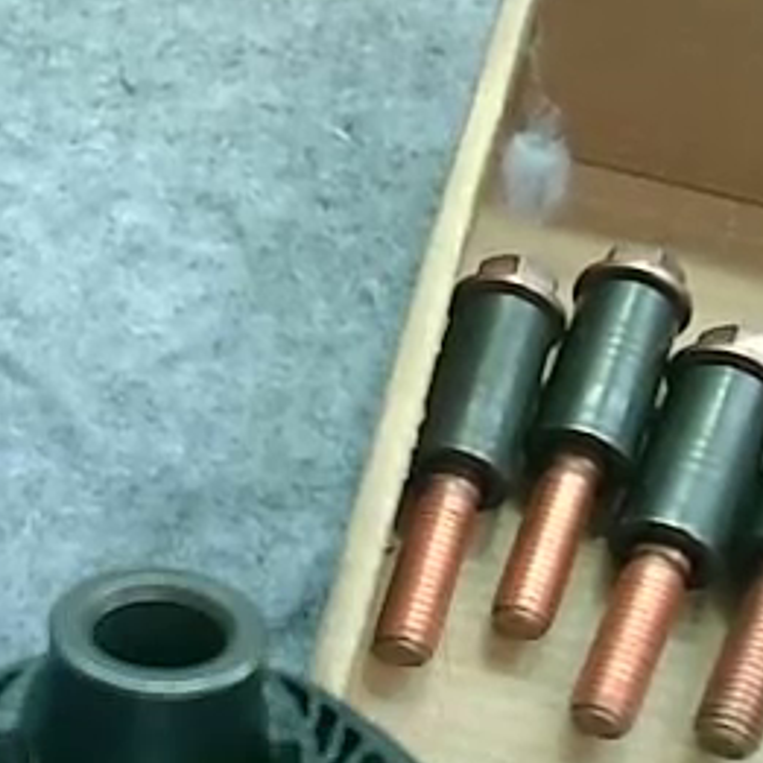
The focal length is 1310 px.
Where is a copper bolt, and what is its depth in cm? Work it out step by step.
Position in the image: (442, 513)
Opposite edges: (397, 665), (454, 475)
Apparent size = √((454 - 397)² + (665 - 475)²) = 198 px
True size ≈ 3.2 cm
Depth = focal length · true size / apparent size = 1310 · 3.2 / 198 = 21.2 cm
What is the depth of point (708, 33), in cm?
23.3
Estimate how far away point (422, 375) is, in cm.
17.1
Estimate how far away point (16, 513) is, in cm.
21.5
